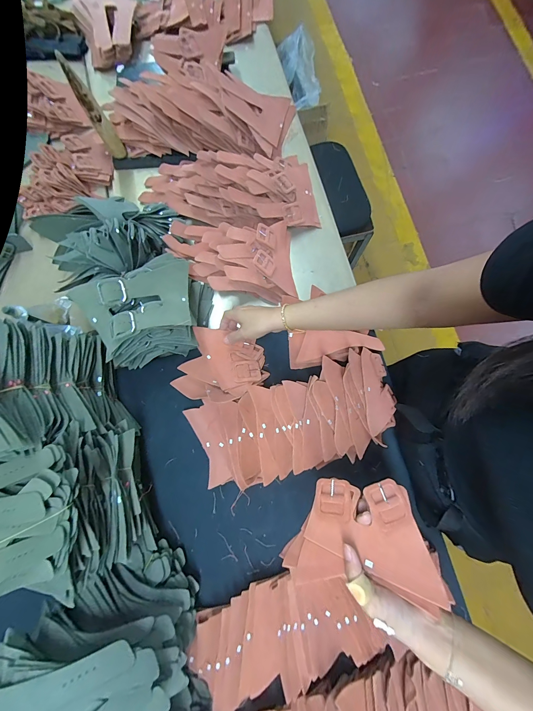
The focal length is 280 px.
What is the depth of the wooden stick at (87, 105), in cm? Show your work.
Edges: (57, 50), (121, 160)
Real size ≈ 27.3 cm
Apparent size = sqrt((121 - 57)^2 + (160 - 50)^2) = 127 px
Distance from the camera = focal length * real size / apparent size = 280 * 27.3 / 127 = 60.2 cm
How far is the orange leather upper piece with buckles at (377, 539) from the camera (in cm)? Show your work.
Edges: (281, 557), (432, 557)
Real size ≈ 18.9 cm
Apparent size = 432 - 281 = 151 px
Distance from the camera = focal length * real size / apparent size = 280 * 18.9 / 151 = 35.0 cm
